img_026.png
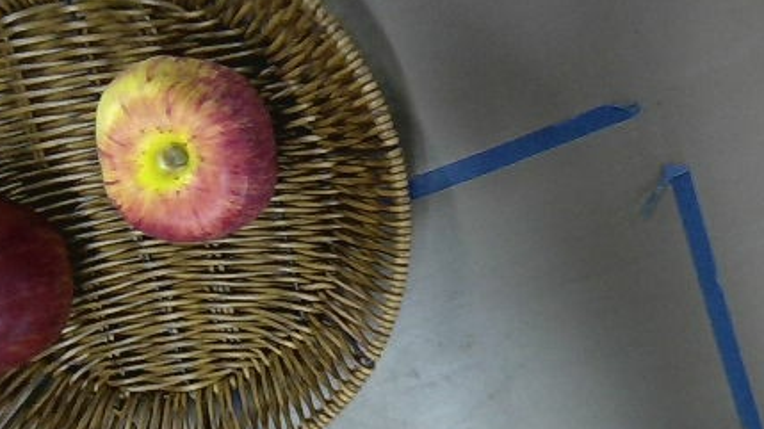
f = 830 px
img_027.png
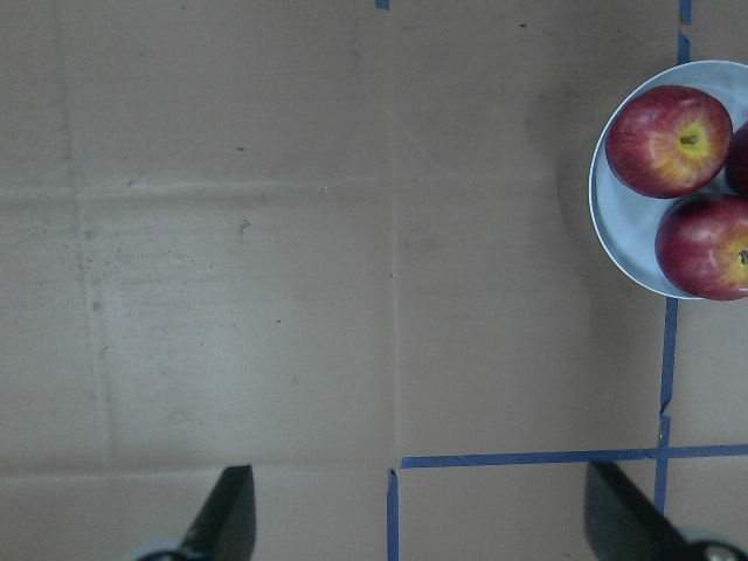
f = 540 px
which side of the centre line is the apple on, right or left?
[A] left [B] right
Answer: B
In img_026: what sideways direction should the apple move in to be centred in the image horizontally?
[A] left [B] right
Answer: B
